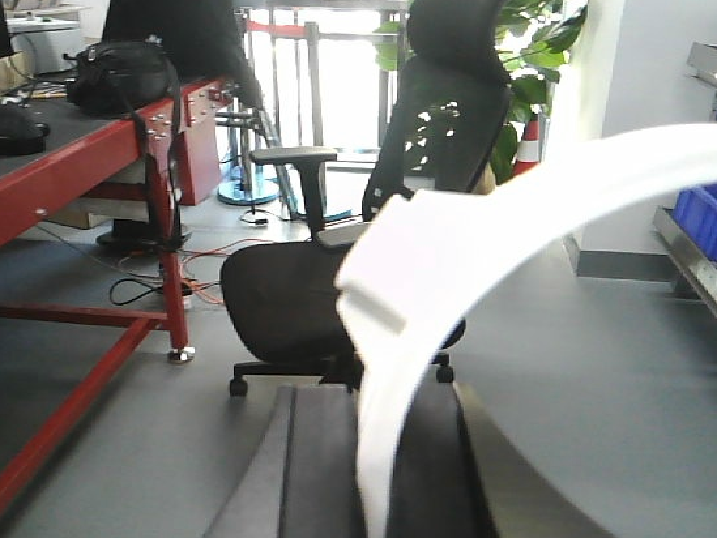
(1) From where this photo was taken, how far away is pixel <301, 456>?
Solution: Depth: 89 millimetres.
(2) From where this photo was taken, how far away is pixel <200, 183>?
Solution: Depth: 2027 millimetres.
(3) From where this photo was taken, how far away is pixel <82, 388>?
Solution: Depth: 1654 millimetres.
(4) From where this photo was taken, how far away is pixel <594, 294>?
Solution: Depth: 2333 millimetres.
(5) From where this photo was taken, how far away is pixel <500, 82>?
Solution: Depth: 1344 millimetres.
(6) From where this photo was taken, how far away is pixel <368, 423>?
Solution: Depth: 86 millimetres.
